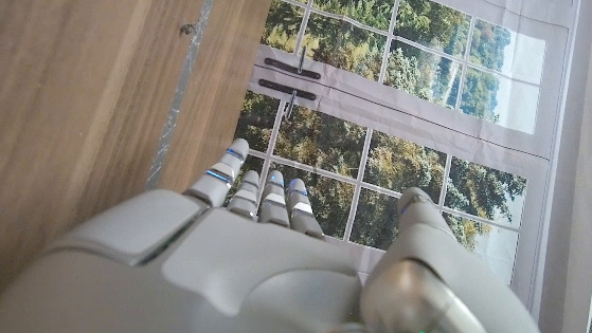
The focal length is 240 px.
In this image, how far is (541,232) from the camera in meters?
0.520

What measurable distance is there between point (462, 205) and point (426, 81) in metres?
0.279

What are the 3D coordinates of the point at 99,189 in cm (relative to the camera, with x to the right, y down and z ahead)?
(-12.9, 1.4, 16.3)

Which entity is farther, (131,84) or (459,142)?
(459,142)

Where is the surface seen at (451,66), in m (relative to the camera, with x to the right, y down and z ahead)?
(0.377, -0.224, 0.548)

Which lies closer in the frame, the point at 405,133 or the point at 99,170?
the point at 99,170

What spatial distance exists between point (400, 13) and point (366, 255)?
529 mm

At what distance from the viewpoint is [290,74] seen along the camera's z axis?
0.516 meters

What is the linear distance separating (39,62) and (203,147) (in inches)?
9.20

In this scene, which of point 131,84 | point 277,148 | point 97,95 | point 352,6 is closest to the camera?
point 97,95

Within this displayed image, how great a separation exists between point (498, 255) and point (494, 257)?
0.45 inches

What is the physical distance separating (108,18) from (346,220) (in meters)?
0.452

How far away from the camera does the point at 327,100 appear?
51.3cm

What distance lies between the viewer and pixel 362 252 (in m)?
0.490

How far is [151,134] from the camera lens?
20.7cm

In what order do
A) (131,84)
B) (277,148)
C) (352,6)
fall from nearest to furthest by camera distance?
(131,84) < (277,148) < (352,6)

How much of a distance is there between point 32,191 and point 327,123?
0.446 metres

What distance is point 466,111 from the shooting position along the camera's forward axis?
540 millimetres

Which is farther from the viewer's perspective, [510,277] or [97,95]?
[510,277]

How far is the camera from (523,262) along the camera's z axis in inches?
20.17

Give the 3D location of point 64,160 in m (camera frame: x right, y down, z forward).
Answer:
(-0.122, -0.003, 0.132)

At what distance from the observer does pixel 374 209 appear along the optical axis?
19.64 inches

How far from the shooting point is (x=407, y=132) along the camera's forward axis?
0.522 meters
